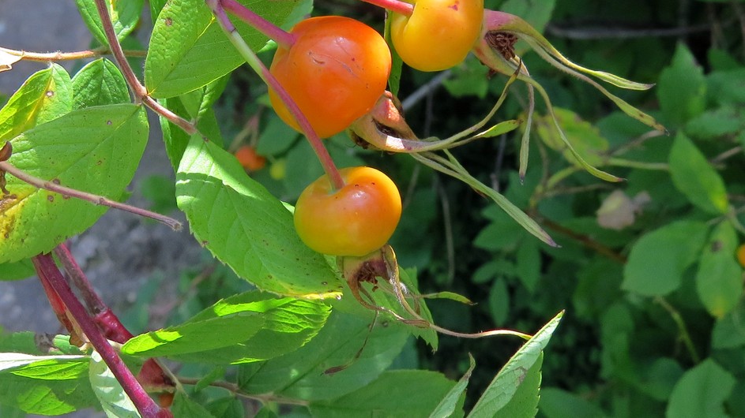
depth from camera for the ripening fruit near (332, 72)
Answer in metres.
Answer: 0.114 metres.
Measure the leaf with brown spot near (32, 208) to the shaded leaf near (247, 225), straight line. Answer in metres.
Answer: 0.024 metres.
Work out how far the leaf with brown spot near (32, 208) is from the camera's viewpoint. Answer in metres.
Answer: 0.126 metres.
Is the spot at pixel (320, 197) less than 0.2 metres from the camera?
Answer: Yes.
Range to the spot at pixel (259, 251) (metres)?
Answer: 0.124 metres.
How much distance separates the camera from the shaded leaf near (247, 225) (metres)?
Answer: 0.126 metres.
